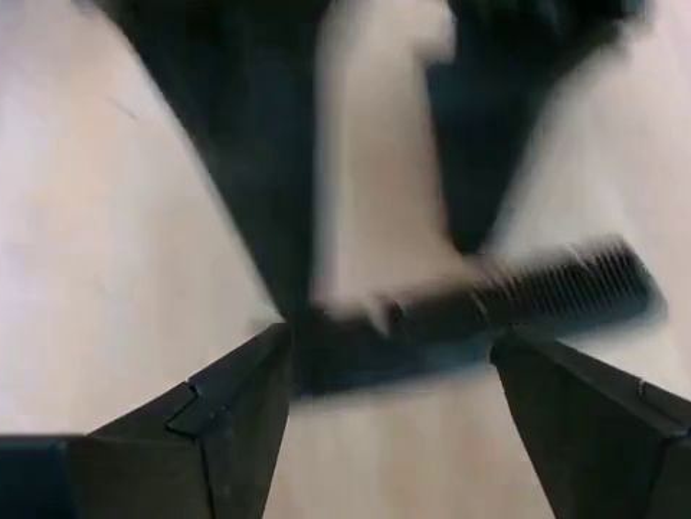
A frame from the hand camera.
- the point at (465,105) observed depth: 16.5 cm.
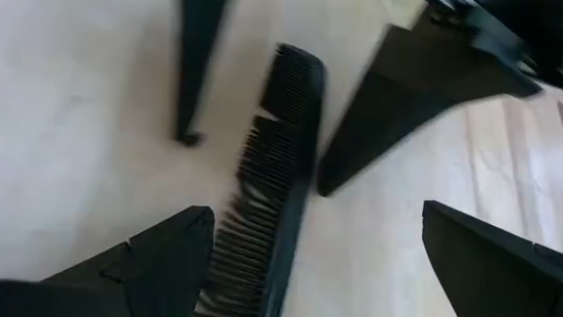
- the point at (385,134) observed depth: 11.2 cm.
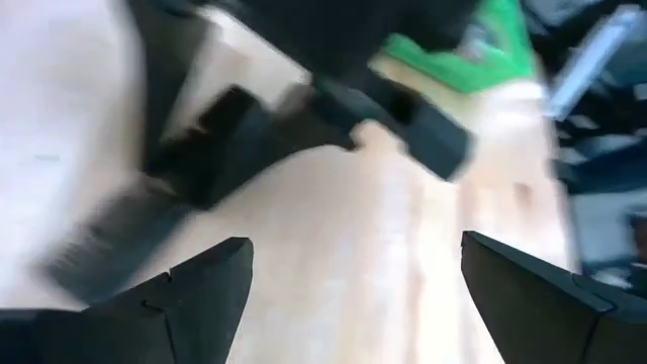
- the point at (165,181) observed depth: 15.3 cm.
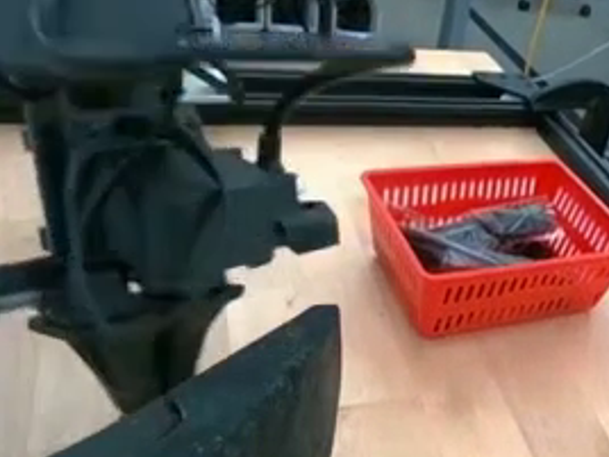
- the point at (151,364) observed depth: 31.0 cm.
